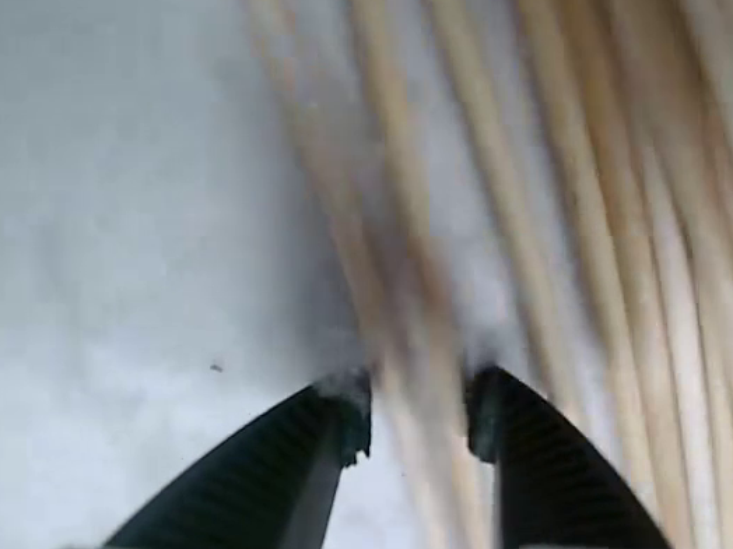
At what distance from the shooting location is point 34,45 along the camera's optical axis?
0.366 feet

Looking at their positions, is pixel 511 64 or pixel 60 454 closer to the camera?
pixel 511 64

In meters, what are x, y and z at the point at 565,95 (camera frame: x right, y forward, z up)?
(0.036, 0.114, 0.032)

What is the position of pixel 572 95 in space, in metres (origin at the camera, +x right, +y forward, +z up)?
(0.037, 0.114, 0.032)

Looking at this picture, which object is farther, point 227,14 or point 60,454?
point 60,454

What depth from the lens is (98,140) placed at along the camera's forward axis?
11.9cm

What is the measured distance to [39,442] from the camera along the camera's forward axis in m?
0.149

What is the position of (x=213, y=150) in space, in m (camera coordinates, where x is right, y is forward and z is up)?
(-0.029, 0.120, 0.023)

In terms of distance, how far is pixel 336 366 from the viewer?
140 mm

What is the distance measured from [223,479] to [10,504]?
0.303 feet

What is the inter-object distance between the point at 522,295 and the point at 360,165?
42 millimetres

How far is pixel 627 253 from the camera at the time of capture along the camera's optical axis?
0.412 ft

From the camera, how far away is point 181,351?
0.139 m

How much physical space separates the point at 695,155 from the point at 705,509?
0.081 metres

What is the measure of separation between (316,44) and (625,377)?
92 mm

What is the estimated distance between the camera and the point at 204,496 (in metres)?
0.092

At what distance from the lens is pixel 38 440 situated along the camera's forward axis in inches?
5.85

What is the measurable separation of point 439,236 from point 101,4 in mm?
73

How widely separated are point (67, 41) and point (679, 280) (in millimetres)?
123

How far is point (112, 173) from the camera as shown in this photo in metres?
0.122
